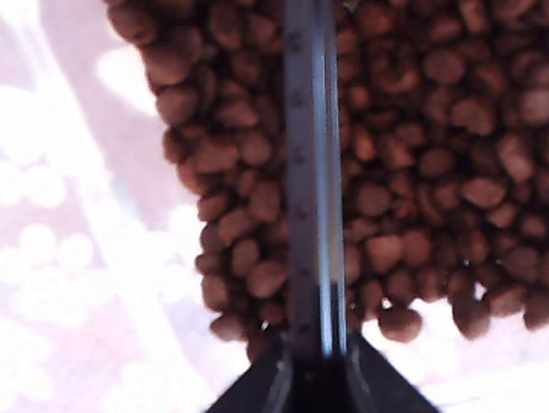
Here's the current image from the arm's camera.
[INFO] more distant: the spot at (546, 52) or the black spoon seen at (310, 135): the spot at (546, 52)
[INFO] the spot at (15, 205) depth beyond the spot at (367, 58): 39 millimeters
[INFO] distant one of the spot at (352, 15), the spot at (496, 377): the spot at (496, 377)
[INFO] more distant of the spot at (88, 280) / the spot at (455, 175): the spot at (88, 280)
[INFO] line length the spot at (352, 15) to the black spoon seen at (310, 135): 54 millimeters
